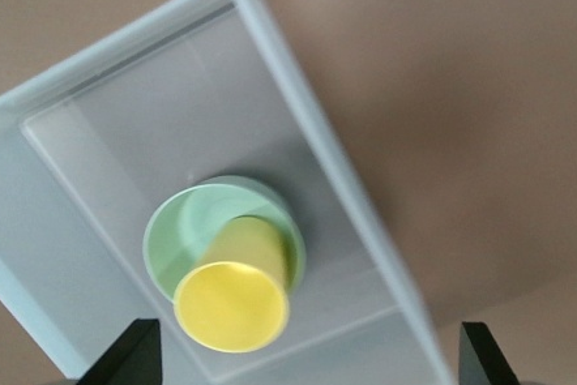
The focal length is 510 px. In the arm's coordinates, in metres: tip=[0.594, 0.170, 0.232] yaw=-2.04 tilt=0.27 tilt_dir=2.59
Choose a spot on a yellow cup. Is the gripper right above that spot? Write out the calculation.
Yellow cup: at (231, 299)
Spot straight below the gripper: (337, 111)
Error right in the picture ≈ -0.061 m
Error up in the picture ≈ -0.078 m
Picture right, in the arm's axes = (cos(yaw), sin(yaw)) = (cos(-2.04), sin(-2.04)) = (-0.452, -0.892)
Picture up, in the arm's axes = (-sin(yaw), cos(yaw)) = (0.892, -0.452)
Move = error right * picture right + error up * picture up = -0.061 * (-0.452, -0.892) + (-0.078) * (0.892, -0.452) = (-0.042, 0.090) m
New position = tip + move = (0.594, 0.170) + (-0.042, 0.090) = (0.552, 0.260) m
Length of the move = sqrt((-0.042)^2 + 0.090^2) = 0.099 m
Lined up (within 0.02 m)? 0.099 >= 0.02, so no
